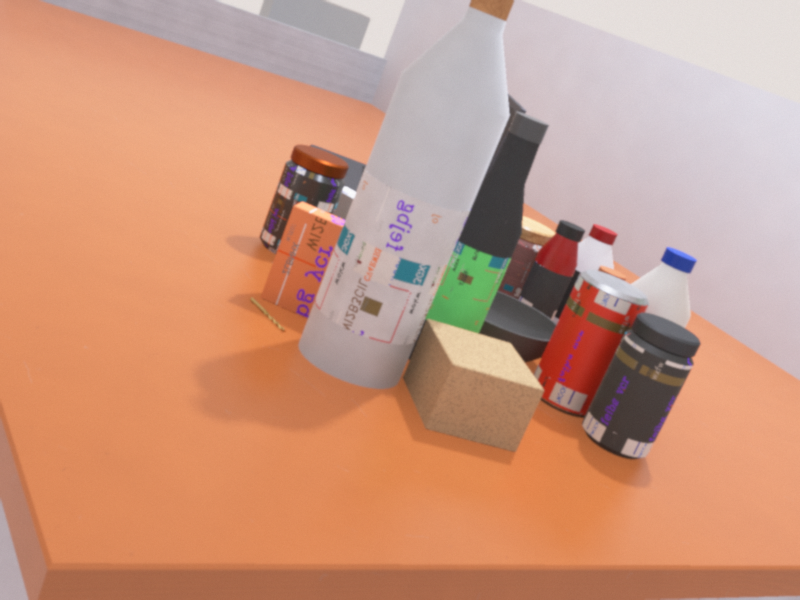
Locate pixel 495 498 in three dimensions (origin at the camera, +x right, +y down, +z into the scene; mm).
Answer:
(66, 137, 705)

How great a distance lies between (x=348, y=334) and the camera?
78.8 centimetres

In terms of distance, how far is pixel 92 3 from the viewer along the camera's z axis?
2056 mm

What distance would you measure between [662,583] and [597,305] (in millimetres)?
262

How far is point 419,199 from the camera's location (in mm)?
755

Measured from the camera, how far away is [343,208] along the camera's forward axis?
42.66 inches

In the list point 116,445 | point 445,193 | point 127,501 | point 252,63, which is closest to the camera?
point 127,501

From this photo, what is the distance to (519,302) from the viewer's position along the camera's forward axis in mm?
1055

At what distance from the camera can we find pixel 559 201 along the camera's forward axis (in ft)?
6.113

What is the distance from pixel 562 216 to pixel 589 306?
97.8 cm

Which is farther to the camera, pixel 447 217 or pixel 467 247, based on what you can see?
pixel 467 247

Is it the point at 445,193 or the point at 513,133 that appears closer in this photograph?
the point at 445,193

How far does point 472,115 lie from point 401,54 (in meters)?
1.696

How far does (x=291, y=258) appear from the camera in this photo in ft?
2.908

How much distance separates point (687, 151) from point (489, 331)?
834 mm

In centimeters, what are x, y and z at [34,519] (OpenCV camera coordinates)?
(-17.7, 10.6, 49.5)

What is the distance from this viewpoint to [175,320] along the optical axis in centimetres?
78.3

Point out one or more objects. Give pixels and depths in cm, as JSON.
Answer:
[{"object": "jar", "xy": [305, 184], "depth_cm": 101.0}]
